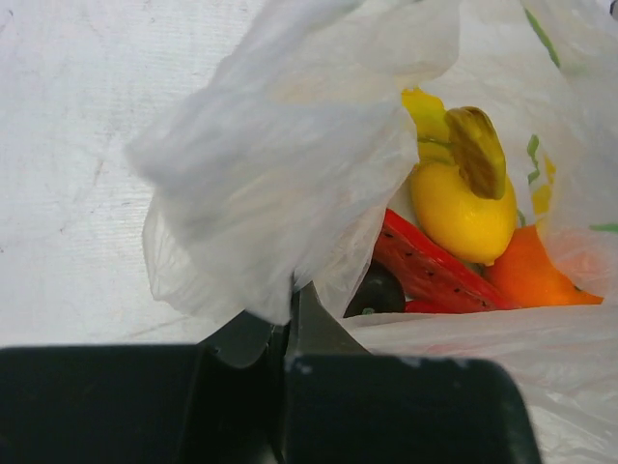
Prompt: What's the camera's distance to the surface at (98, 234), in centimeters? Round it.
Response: Close to 26 cm.

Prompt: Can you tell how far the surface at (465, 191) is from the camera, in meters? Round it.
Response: Estimated at 0.26 m.

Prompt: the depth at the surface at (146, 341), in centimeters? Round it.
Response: I'd say 26 cm.

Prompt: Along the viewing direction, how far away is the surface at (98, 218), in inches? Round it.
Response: 10 in.

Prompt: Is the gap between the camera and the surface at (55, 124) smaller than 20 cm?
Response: No

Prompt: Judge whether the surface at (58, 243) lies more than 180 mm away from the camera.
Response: Yes

